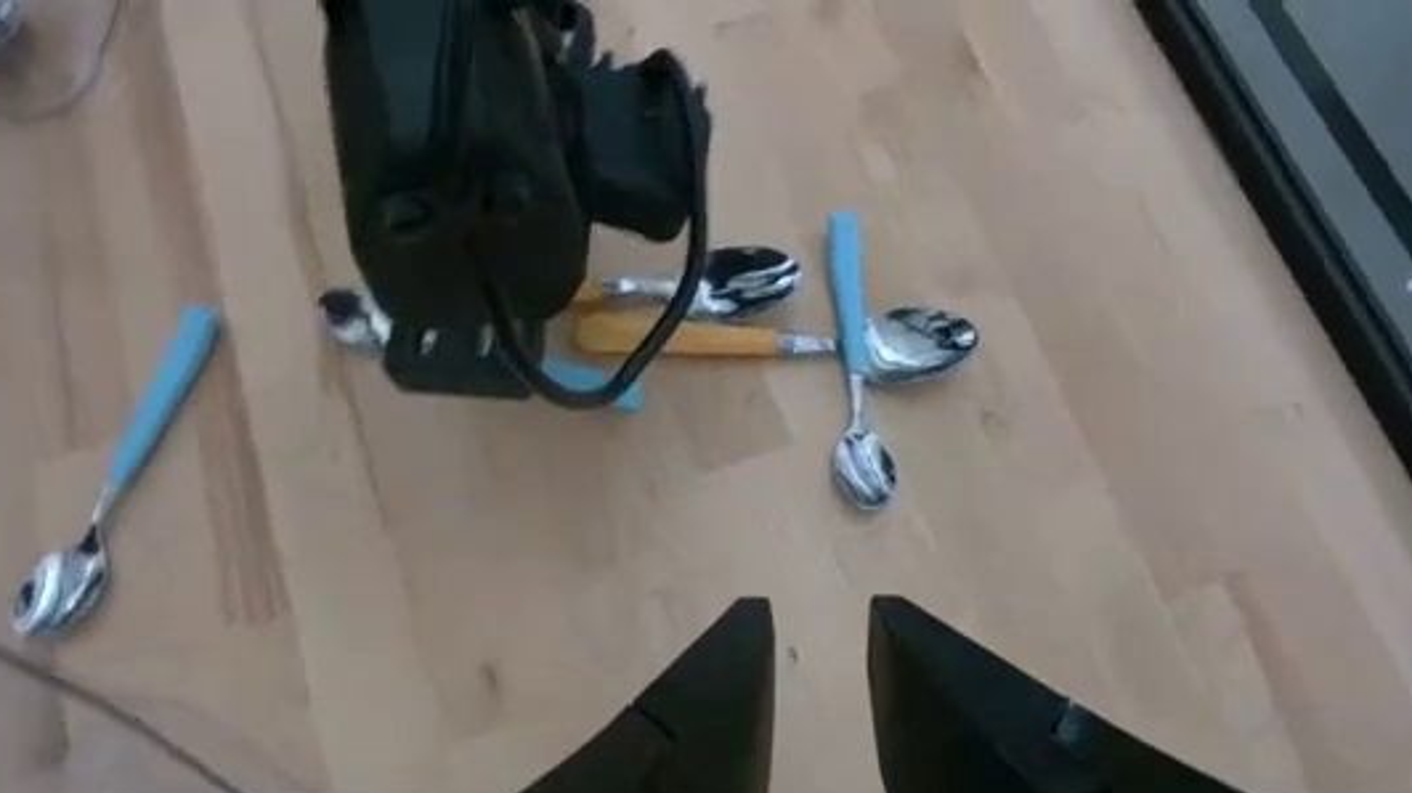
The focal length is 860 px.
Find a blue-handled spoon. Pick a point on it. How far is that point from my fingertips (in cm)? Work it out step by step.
Where the fingertips would meet: pixel (816, 630), depth ≈ 10.9 cm
Blue-handled spoon: pixel (67, 584), depth ≈ 35.1 cm
Ahead = object depth − fingertip depth = 35.1 − 10.9 = 24.2 cm
Right of the fingertips ≈ -28.7 cm
Down from the fingertips ≈ 2.3 cm
Total distance = √(ahead² + right² + down²) = √(24.2² + (-28.7)² + 2.3²) = 37.6 cm
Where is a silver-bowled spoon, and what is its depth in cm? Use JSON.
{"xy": [863, 462], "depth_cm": 39.6}
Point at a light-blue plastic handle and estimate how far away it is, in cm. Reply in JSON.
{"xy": [845, 221], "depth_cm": 43.7}
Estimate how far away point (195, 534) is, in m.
0.373
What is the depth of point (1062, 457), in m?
0.420
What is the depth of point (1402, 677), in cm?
40.2
